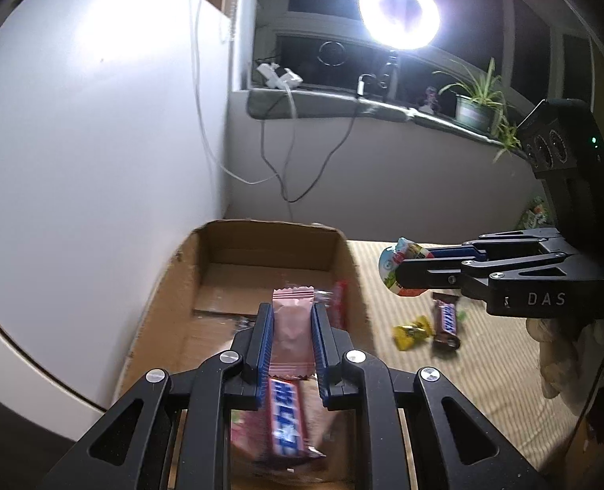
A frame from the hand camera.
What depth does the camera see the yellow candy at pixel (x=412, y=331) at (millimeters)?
Looks like 237 mm.

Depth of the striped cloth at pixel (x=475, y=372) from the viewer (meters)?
Depth: 0.198 m.

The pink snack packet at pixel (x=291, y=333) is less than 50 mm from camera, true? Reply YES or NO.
NO

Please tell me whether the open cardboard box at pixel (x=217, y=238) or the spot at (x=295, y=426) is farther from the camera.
The open cardboard box at pixel (x=217, y=238) is deeper.

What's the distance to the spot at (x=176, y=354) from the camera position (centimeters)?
The spot at (x=176, y=354) sits about 18.6 cm away.

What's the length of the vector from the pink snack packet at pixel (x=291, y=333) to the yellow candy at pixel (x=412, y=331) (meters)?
Looks like 0.184 m.

